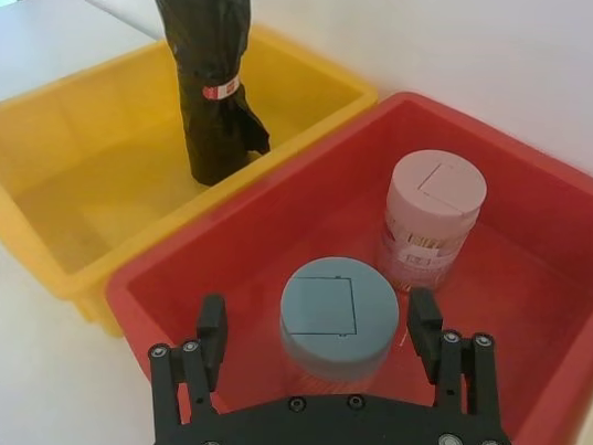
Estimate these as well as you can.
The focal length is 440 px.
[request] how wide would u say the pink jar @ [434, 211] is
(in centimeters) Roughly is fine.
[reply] ~5 cm
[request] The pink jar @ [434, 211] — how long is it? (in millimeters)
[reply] ~84 mm
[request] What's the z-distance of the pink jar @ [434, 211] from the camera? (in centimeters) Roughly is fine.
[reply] ~22 cm
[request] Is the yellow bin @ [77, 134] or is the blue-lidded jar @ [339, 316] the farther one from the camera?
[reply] the yellow bin
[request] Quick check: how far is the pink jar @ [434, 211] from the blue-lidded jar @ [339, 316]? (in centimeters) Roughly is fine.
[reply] ~8 cm
